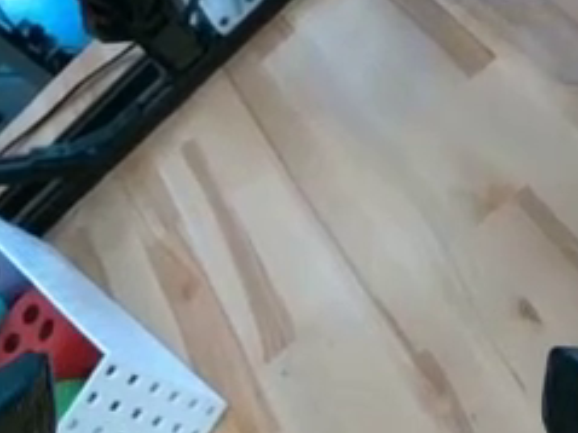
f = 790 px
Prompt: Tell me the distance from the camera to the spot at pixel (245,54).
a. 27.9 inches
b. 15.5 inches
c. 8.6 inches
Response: a

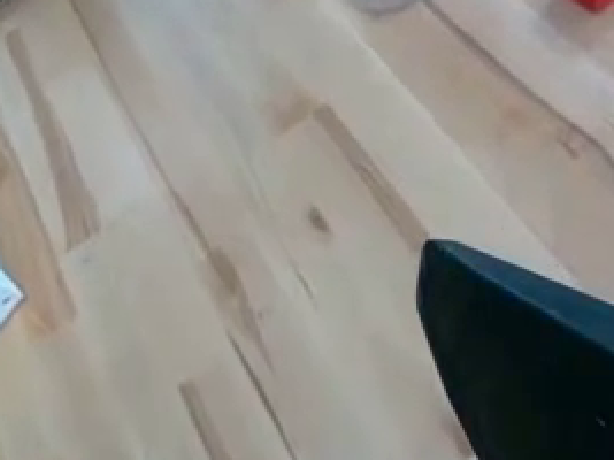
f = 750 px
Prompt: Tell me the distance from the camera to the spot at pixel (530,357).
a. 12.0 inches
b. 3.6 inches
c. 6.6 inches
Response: b

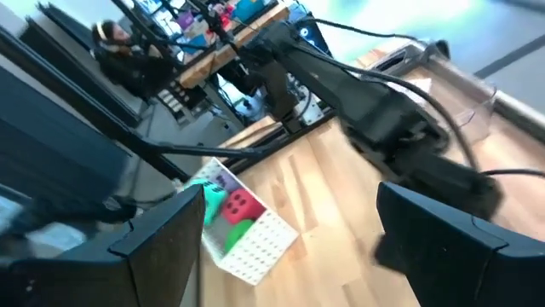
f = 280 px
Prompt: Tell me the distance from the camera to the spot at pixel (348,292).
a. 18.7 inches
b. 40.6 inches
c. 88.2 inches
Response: a

